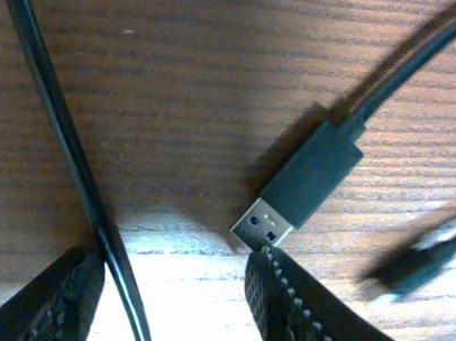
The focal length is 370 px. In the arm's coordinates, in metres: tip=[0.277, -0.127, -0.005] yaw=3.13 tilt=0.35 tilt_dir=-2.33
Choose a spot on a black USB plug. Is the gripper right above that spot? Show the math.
Black USB plug: pixel (319, 165)
Going straight down, the gripper lands at: (166, 254)
Error right in the picture: about 0.042 m
Error up in the picture: about 0.025 m
Picture right, in the arm's axes = (cos(yaw), sin(yaw)) = (cos(3.13), sin(3.13)) = (-1.000, 0.012)
Picture up, in the arm's axes = (-sin(yaw), cos(yaw)) = (-0.012, -1.000)
Move = error right * picture right + error up * picture up = 0.042 * (-1.000, 0.012) + 0.025 * (-0.012, -1.000) = (-0.042, -0.024) m
Goal = tip + move = (0.277, -0.127) + (-0.042, -0.024) = (0.235, -0.151) m
Length of the move = sqrt((-0.042)^2 + (-0.024)^2) = 0.048 m
Lined up (within 0.02 m)? 0.048 >= 0.02, so no
